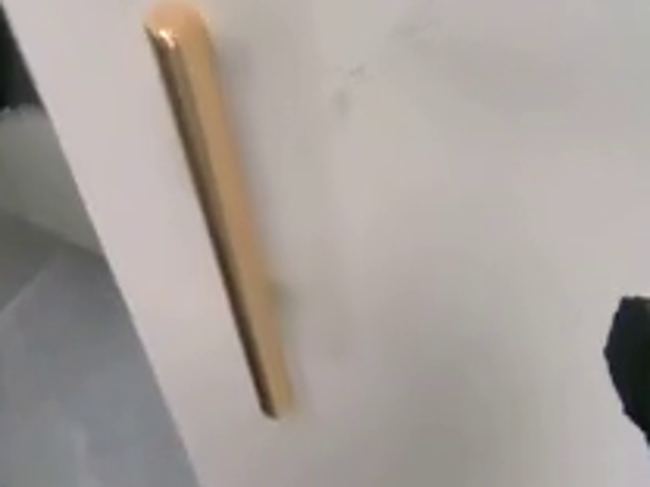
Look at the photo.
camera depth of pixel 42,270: 42.5 in
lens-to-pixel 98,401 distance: 38.2 in
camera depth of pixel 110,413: 37.7 in
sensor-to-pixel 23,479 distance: 36.3 in
